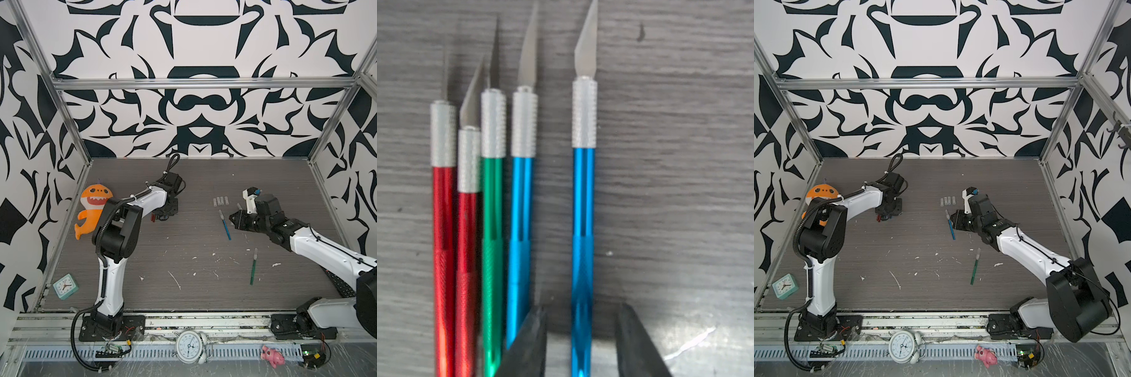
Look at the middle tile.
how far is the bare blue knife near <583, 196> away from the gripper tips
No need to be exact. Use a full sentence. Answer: The bare blue knife near <583, 196> lies roughly 5 cm from the fingertips.
